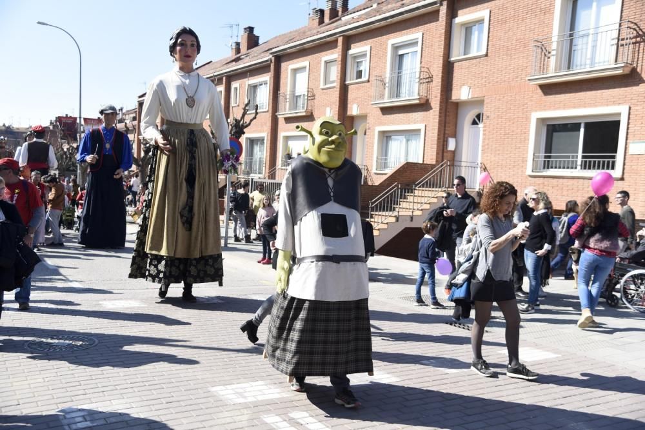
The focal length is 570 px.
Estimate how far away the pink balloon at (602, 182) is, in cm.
772.7
